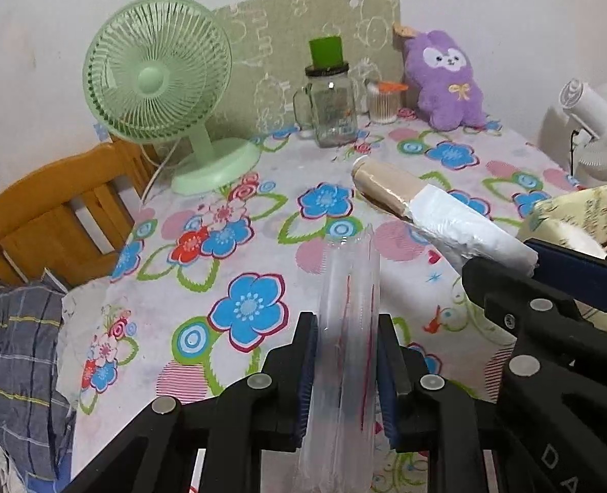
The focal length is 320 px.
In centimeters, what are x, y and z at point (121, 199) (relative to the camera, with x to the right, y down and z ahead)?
(-44.7, -11.1, 67.1)

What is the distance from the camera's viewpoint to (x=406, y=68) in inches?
20.18

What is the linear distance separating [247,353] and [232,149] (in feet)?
1.305

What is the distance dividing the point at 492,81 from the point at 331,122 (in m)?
0.453

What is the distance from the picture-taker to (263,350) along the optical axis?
27.0 cm

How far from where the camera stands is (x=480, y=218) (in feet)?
0.365

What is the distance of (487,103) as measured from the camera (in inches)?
24.27

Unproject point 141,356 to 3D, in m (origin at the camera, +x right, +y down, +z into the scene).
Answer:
(-0.174, 0.115, 0.287)

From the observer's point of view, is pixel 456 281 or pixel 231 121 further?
pixel 231 121

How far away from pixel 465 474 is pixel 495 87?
32.13 inches

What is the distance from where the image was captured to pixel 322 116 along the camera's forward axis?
48.2cm

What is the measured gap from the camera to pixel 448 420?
58 millimetres

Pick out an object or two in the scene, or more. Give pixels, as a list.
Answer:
- clear plastic bag (346, 344)

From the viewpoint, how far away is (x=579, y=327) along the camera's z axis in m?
0.052

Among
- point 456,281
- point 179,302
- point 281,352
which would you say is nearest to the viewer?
point 281,352

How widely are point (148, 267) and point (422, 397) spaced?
1.312ft

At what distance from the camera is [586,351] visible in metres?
0.046

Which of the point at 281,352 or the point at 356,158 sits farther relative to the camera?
the point at 356,158
